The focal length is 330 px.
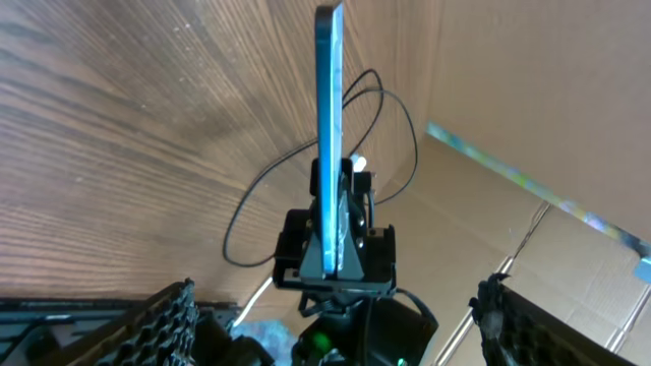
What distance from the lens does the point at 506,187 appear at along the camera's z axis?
1.061 meters

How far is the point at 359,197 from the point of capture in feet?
1.045

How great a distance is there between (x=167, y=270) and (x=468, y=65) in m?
0.758

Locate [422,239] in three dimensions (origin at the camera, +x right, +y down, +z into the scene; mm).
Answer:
(310, 180, 1064)

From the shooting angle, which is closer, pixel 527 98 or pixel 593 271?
pixel 527 98

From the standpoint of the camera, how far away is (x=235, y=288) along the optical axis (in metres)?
0.650

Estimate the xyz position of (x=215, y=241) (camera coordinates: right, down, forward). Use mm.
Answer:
(-170, 89, 505)

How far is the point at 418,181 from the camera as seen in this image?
44.45 inches

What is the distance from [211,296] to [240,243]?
118 mm

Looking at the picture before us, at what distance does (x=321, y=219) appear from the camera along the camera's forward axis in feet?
0.671

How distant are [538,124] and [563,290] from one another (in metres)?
0.497

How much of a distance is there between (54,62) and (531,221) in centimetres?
115.2

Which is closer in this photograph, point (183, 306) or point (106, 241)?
point (183, 306)

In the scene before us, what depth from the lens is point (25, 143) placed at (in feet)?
0.780

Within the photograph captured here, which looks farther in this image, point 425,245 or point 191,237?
point 425,245

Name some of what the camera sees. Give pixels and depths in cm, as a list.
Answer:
- blue strip [328, 132]: 16.4 cm
- cardboard wall [529, 121]: 80.4 cm

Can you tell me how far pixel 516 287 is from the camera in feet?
3.161

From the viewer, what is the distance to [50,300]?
1.078ft
